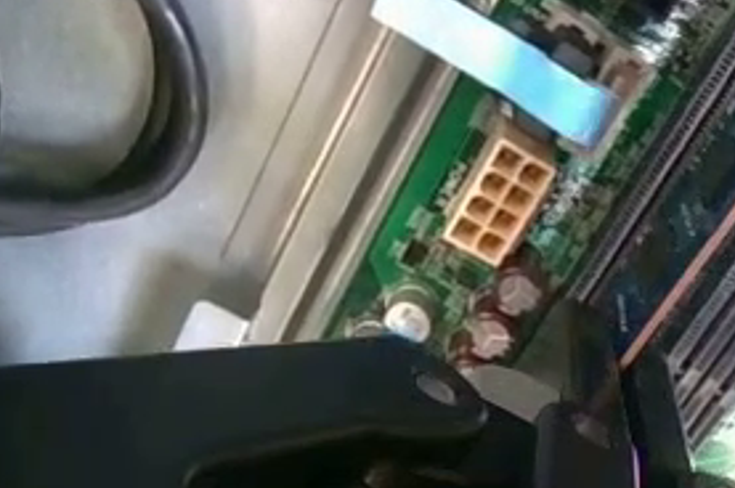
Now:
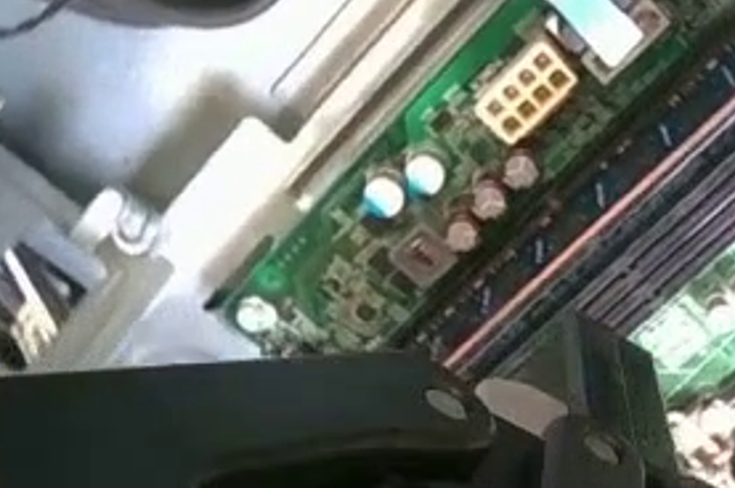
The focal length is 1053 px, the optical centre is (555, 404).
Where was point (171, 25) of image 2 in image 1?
[82, 222]
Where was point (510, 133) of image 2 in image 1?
[492, 253]
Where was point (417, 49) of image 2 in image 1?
[367, 174]
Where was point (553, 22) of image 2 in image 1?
[507, 108]
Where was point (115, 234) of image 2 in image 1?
hidden
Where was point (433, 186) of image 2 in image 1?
[420, 334]
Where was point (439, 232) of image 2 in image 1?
hidden
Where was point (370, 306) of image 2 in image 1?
hidden
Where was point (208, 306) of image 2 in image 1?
out of view
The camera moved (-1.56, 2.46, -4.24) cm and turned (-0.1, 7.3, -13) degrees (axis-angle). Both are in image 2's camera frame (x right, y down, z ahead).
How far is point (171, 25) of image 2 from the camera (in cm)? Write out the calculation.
In image 1: (82, 222)
Lens distortion: small
Without the rotation = (82, 222) rotated by (0.1, -7.3, 13) degrees = (-30, 84)
Parallax in x = -30 - 171 = -201 px
Pixels from centre = -30 - 555 = -585 px
Depth = (focal length · move right - pixels from centre · move ahead) / parallax = (1053 · (-1.56) - (-585) · (-4.24)) / (-201) = (-1642.68 - 2480.4) / (-201) = -4123.08 / (-201) = 20.5 cm
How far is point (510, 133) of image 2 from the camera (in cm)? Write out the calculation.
In image 1: (492, 253)
Lens distortion: small
Without the rotation = (492, 253) rotated by (0.1, -7.3, 13) degrees = (393, 223)
Parallax in x = 393 - 510 = -117 px
Pixels from centre = 393 - 555 = -162 px
Depth = (focal length · move right - pixels from centre · move ahead) / parallax = (1053 · (-1.56) - (-162) · (-4.24)) / (-117) = (-1642.68 - 686.88) / (-117) = -2329.56 / (-117) = 19.9 cm
